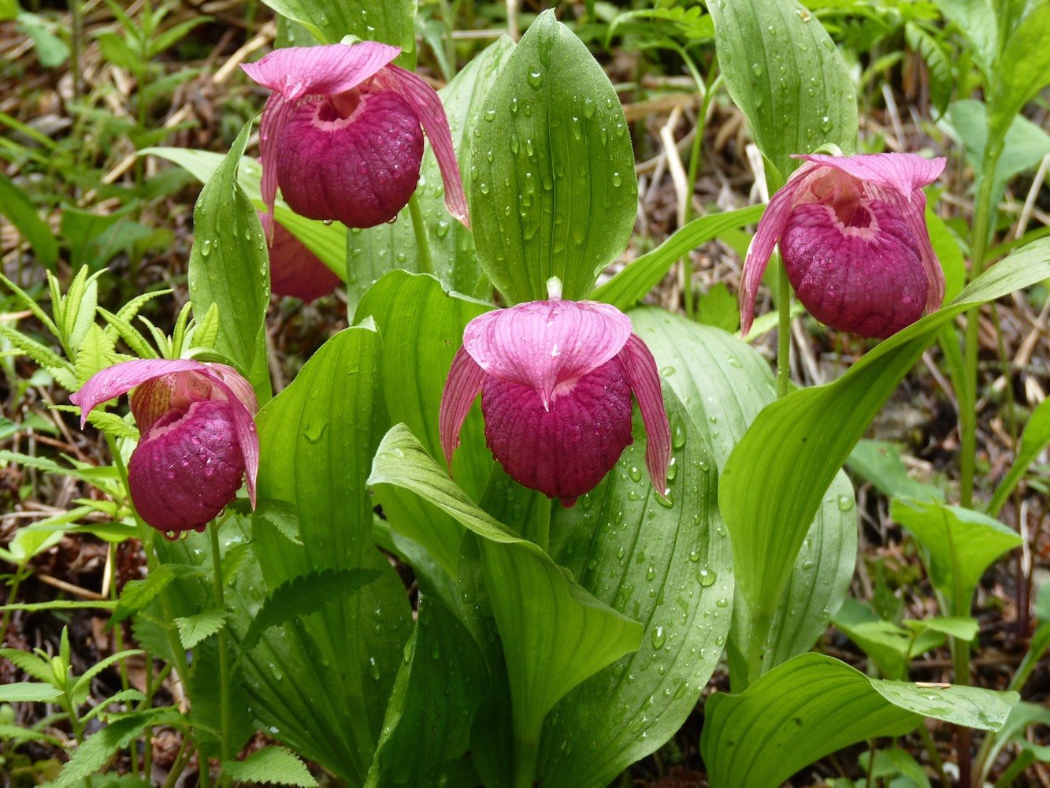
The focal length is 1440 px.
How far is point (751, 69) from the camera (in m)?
0.402
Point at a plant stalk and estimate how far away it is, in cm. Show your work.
Pixel: (220, 648)
Edges: (214, 523), (227, 759)
Size in the image = √((227 − 214)² + (759 − 523)²) = 236 px
True size ≈ 6.4 cm
Distance from the camera = focal length × true size ÷ size in the image = 1440 × 6.4 ÷ 236 = 39.1 cm
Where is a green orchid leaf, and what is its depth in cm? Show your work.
Pixel: (725, 421)
Edges: (678, 317), (820, 635)
Size in the image = √((820 − 678)² + (635 − 317)²) = 348 px
True size ≈ 10.9 cm
Distance from the camera = focal length × true size ÷ size in the image = 1440 × 10.9 ÷ 348 = 45.1 cm
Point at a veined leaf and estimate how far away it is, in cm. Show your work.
Pixel: (519, 595)
Edges: (393, 428), (585, 677)
Size in the image = √((585 − 393)² + (677 − 428)²) = 314 px
True size ≈ 8.1 cm
Distance from the camera = focal length × true size ÷ size in the image = 1440 × 8.1 ÷ 314 = 37.1 cm
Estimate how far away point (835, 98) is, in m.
0.414
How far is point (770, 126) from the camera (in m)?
0.406
